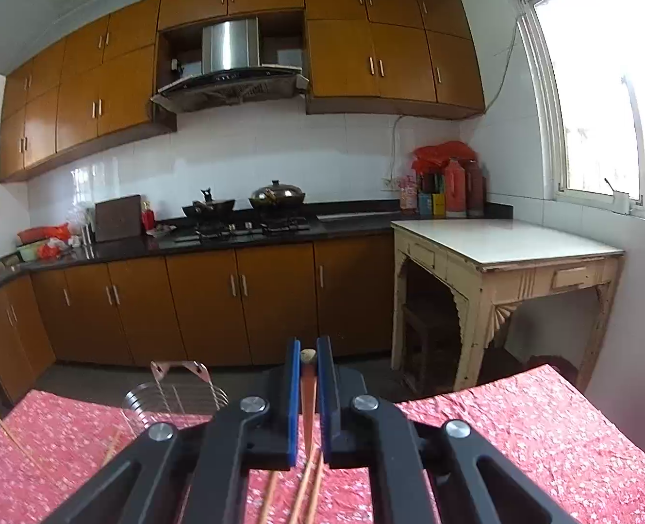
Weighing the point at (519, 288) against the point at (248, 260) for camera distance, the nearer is the point at (519, 288).
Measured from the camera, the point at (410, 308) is 1.3 m away.
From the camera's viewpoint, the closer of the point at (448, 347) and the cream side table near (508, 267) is the cream side table near (508, 267).
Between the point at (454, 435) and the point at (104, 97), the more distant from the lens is the point at (104, 97).
